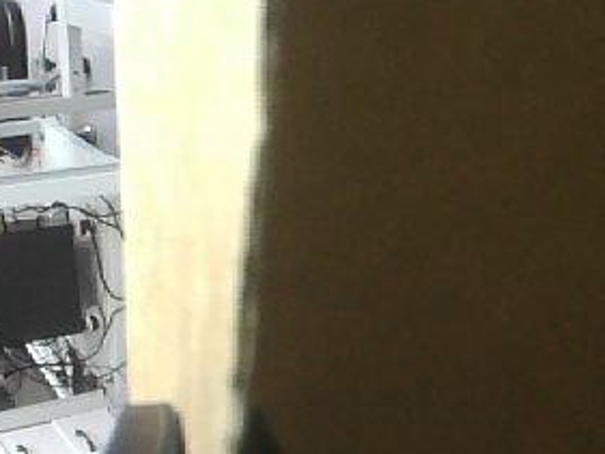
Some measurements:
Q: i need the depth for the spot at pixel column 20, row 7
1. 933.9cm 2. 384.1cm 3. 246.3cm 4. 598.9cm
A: 2
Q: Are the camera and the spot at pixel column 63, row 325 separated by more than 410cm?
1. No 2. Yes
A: 1
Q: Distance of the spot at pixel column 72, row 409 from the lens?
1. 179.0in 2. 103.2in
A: 2
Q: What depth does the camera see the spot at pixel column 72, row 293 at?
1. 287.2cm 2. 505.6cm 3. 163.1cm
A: 1
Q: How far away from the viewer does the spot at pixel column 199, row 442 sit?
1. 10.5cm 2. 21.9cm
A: 1
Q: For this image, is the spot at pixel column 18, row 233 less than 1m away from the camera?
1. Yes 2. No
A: 2
